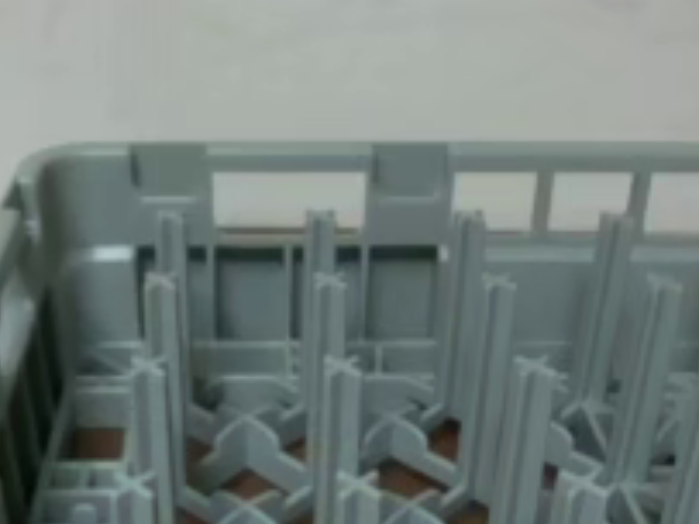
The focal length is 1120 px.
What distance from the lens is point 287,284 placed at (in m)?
0.455

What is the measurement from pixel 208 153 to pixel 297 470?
13.2 centimetres

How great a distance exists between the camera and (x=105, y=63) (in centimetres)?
58.8

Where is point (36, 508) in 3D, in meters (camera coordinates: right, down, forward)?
(-0.103, 0.081, 0.355)

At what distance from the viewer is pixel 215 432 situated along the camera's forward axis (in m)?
0.407

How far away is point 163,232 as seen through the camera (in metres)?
0.447

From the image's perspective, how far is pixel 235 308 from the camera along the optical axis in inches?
18.05

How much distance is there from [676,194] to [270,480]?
0.339 meters

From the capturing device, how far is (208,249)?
17.66 inches

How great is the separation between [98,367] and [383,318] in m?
0.118

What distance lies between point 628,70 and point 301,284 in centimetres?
24.6

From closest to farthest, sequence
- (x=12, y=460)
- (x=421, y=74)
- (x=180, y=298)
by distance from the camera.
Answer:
(x=12, y=460), (x=180, y=298), (x=421, y=74)

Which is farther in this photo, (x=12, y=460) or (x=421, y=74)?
(x=421, y=74)

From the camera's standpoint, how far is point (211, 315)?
45.8 centimetres

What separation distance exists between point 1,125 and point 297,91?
15.9 cm

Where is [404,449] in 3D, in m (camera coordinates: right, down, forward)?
(0.020, 0.069, 0.406)

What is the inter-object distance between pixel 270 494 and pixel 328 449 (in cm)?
3.0

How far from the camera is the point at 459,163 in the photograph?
44.9 centimetres

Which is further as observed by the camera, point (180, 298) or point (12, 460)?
point (180, 298)

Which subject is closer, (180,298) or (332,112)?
(180,298)

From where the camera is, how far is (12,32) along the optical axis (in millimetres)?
580

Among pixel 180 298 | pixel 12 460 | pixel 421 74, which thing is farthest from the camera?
pixel 421 74

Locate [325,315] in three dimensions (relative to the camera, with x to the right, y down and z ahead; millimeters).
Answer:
(-9, 20, 407)
